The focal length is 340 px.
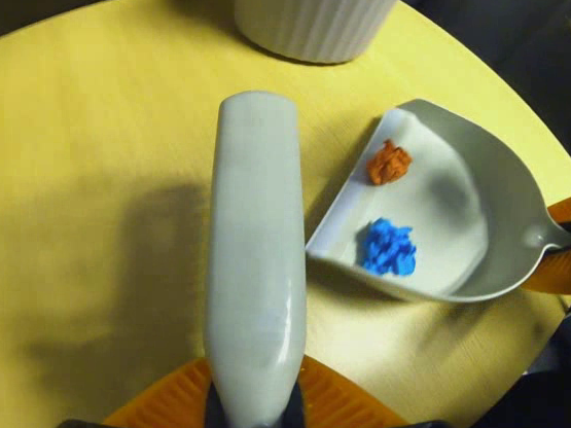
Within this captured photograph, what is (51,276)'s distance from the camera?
0.616 feet

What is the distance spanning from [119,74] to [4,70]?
0.529 feet

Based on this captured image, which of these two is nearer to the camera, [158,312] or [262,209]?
[262,209]

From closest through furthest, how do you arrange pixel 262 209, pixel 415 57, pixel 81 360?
pixel 262 209 → pixel 81 360 → pixel 415 57

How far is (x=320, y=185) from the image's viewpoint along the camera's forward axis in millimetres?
259

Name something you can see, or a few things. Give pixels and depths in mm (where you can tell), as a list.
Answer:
- yellow tabletop (25, 221): 194 mm
- blue scrap (389, 247)
- orange scrap (388, 164)
- dustpan (447, 211): 262 mm
- grey broom (256, 242): 111 mm

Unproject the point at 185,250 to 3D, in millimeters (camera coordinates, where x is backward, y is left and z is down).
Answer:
(-219, 69, 29)

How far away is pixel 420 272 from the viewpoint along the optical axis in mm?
236

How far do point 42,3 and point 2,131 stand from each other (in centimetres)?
22.7

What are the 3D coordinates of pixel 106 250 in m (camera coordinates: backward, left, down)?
(-0.205, 0.124, 0.030)

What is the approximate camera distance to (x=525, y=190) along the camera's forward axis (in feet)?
0.758

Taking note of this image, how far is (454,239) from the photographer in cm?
25.2

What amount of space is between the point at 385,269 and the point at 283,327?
14.2 cm

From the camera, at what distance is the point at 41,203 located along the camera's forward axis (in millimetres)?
203

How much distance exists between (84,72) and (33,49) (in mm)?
109

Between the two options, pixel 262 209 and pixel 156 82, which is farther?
pixel 156 82

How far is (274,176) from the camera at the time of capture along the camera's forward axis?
0.122 m

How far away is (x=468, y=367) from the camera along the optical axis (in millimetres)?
223
